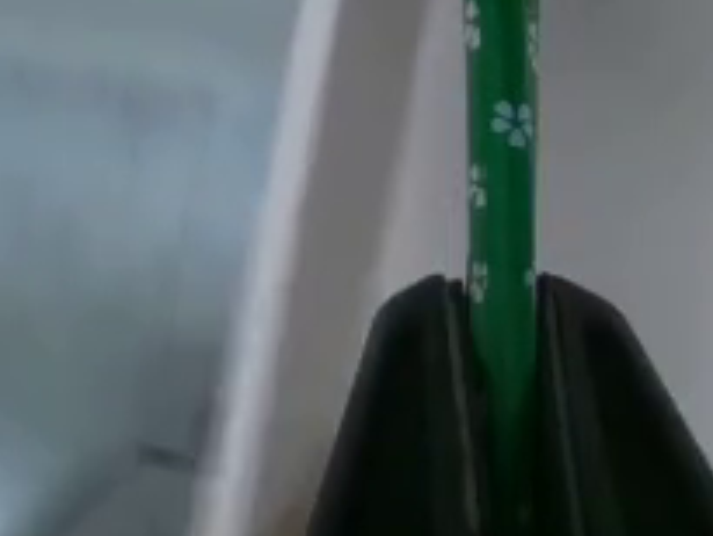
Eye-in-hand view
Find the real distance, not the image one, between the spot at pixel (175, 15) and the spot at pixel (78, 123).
Roughly 292 millimetres in a straight line.

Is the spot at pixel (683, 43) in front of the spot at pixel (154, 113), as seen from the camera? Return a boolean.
True

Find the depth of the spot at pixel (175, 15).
Looks like 842 millimetres.

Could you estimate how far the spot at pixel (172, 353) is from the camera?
I'd say 1051 millimetres.

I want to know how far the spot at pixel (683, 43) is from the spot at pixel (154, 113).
roughly 597 millimetres

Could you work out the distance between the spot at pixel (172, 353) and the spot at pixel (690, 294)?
Roughly 578 millimetres.

